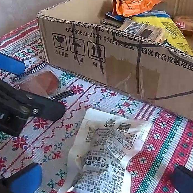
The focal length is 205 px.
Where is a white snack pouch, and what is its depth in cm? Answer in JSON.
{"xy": [106, 158], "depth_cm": 13.3}
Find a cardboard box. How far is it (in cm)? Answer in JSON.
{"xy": [169, 84], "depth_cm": 16.3}
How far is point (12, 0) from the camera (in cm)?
57.5
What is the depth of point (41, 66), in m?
0.24
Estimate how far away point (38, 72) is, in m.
0.23
